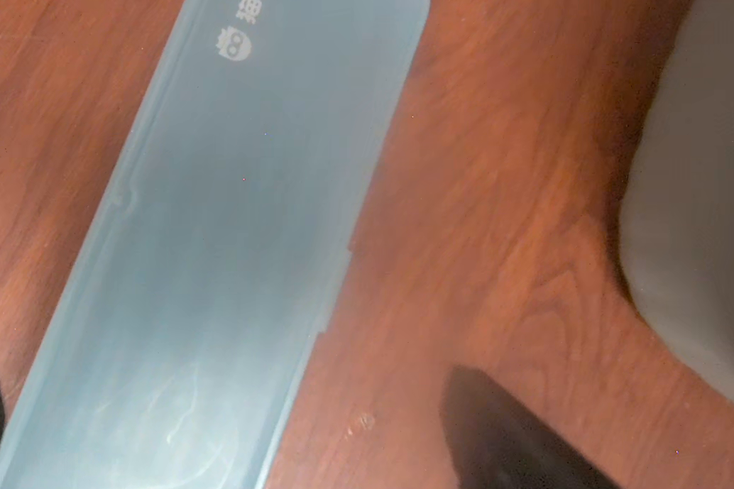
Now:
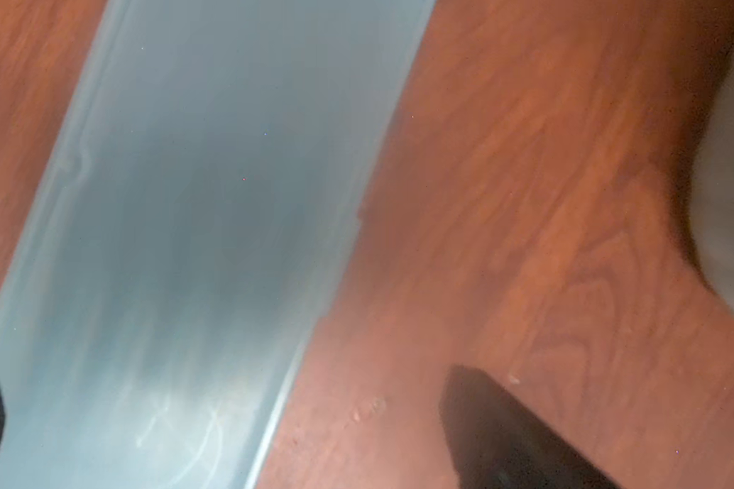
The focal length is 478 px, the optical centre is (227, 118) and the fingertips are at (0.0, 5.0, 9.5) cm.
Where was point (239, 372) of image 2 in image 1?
[251, 379]
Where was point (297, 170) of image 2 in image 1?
[300, 209]
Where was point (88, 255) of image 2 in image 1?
[129, 278]
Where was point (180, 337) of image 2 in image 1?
[203, 347]
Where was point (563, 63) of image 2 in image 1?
[510, 129]
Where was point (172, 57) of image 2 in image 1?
[203, 117]
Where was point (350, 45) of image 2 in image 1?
[341, 110]
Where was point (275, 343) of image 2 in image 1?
[281, 353]
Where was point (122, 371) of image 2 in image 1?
[153, 378]
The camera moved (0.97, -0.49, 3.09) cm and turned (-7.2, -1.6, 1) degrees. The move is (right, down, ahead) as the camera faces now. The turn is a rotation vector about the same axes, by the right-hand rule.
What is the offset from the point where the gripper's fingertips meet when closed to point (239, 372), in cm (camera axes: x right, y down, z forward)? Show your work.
Same point in image 1: (251, 379)
Lens distortion: small
Without the rotation = (251, 379) rotated by (7.2, 1.6, -1) degrees = (266, 306)
Parallax in y = 306 - 372 = -66 px
Pixels from centre = 306 - 118 = 188 px
Depth = (focal length * move down - pixels from centre * move ahead) / parallax = (478 * (-0.49) - 188 * 3.09) / (-66) = (-234.22 - 580.92) / (-66) = -815.14 / (-66) = 12.4 cm
Right of the camera ~ 0.3 cm
Down from the camera ~ 6.1 cm
From the fingertips = (right, down, depth) - fingertips = (0.3, 6.1, 12.4) - (0.0, 5.0, 9.5) = (0.3, 1.1, 2.9) cm
If I closed now, would that point be between the fingertips? no
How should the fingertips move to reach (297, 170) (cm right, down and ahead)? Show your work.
Same point in image 1: (300, 209)
Lens distortion: small, but non-square pixels can throw off triangulation
Depth ~ 12.7 cm
Right of the camera = (x - centre x) * depth / focal length = (297 - 227) * 12.7 / 478 = 1.9 cm
Down from the camera = (y - centre y) * depth / focal length = (170 - 118) * 12.7 / 478 = 1.4 cm
From the fingertips = (right, down, depth) - fingertips = (1.9, 1.4, 12.7) - (0.0, 5.0, 9.5) = (1.9, -3.6, 3.2) cm
If I closed now, would that point be between the fingertips? no
